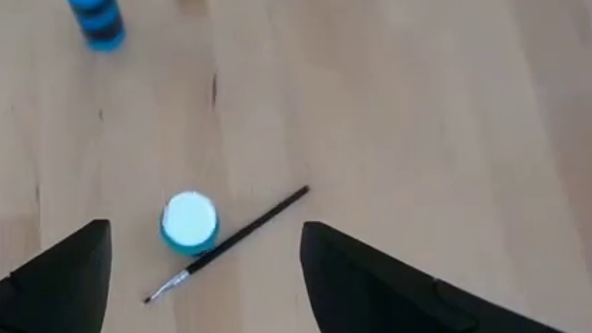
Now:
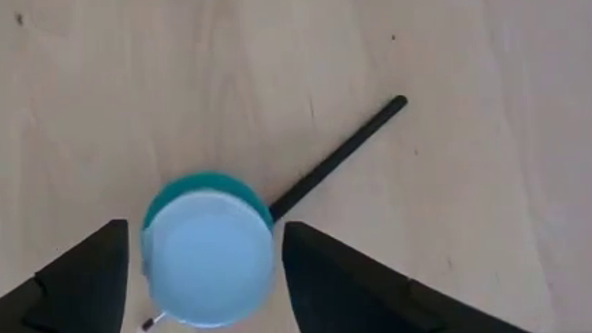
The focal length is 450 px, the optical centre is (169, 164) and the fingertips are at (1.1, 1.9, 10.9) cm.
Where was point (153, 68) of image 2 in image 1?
[169, 149]
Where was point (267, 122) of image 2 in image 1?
[230, 187]
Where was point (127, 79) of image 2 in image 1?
[153, 153]
